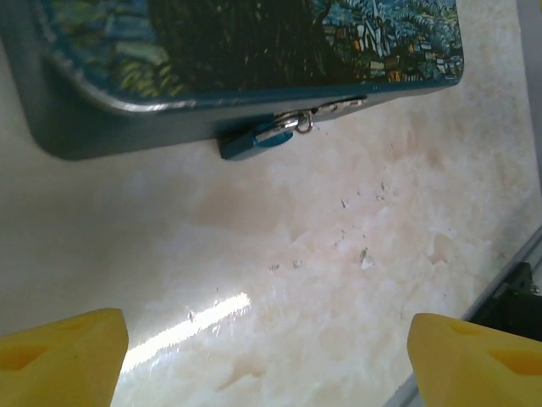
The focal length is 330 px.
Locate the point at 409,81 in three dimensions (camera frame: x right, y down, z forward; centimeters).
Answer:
(5.4, -4.6, 12.3)

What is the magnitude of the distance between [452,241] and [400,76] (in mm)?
240

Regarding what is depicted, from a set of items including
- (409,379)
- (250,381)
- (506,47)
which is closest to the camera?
(250,381)

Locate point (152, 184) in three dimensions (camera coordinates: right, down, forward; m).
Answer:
(-0.047, -0.009, 0.138)

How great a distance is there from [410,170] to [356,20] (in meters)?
0.186

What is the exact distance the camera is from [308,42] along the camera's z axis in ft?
0.295

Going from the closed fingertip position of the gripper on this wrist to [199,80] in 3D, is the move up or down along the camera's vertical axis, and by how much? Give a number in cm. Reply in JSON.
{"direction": "up", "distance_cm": 6.0}

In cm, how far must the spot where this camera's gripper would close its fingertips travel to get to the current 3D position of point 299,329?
9.8

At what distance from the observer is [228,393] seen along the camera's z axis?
0.154 metres

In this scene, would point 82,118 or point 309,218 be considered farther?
point 309,218

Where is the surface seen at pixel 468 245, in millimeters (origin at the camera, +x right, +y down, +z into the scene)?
(202, 39, 329)

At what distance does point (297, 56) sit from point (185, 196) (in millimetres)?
82

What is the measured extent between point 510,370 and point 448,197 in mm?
276

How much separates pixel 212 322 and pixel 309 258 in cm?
6.8

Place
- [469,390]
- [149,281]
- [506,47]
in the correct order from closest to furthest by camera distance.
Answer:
[469,390]
[149,281]
[506,47]

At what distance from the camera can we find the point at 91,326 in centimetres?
7.9

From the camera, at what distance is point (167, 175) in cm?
14.2

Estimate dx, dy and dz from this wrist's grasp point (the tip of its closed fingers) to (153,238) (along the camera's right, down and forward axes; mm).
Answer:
(-47, -21, 43)

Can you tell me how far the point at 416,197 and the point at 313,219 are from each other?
0.121 m

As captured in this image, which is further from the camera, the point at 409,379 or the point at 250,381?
the point at 409,379

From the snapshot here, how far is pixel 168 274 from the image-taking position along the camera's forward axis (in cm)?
14.0

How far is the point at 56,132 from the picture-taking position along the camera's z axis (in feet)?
0.301

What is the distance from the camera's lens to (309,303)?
19.0cm

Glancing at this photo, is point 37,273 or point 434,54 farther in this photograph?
point 434,54

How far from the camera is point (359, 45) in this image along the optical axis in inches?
4.12

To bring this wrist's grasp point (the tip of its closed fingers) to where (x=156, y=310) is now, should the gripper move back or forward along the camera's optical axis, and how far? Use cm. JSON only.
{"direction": "forward", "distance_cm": 4.2}

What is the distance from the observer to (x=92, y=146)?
0.313 ft
